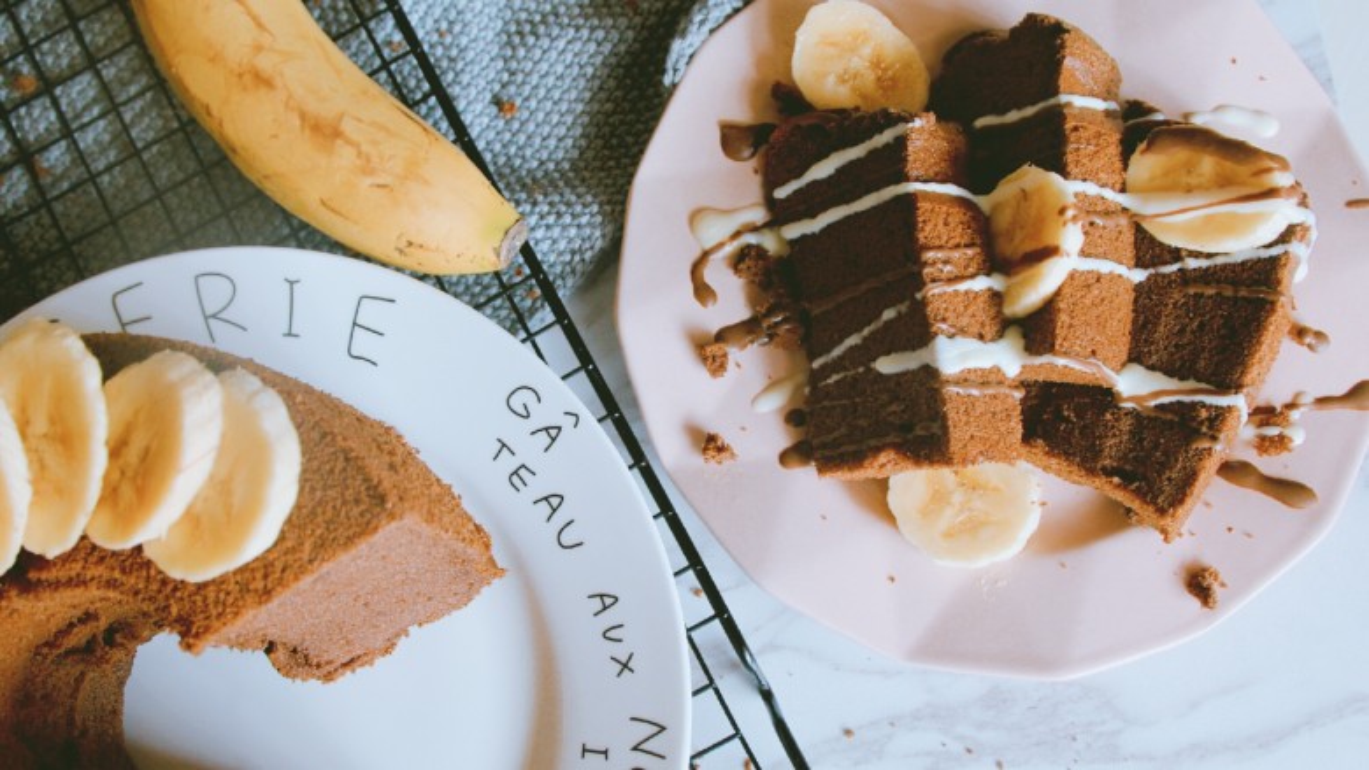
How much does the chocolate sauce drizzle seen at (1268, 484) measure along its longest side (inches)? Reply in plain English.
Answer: Probably 1 inch.
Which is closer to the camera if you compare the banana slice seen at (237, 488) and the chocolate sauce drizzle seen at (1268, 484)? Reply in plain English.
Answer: The banana slice is in front.
